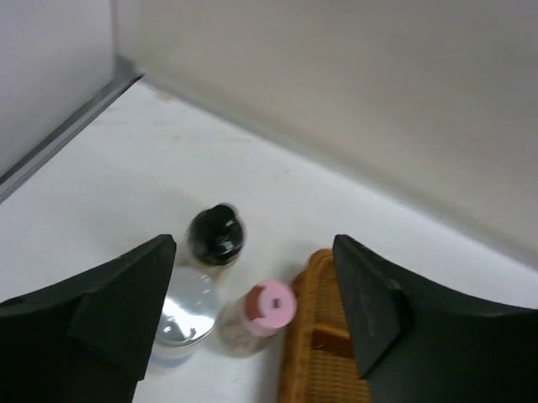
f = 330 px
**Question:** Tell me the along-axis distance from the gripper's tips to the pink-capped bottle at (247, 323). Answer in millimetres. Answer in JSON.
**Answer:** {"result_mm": 29}

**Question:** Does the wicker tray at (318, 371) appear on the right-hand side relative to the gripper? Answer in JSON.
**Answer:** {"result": true}

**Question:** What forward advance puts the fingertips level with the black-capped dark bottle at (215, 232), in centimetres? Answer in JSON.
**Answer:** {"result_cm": 9.8}

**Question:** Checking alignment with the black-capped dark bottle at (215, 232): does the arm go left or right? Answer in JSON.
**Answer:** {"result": "left"}

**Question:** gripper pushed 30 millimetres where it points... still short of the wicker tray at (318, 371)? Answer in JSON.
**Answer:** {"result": false}

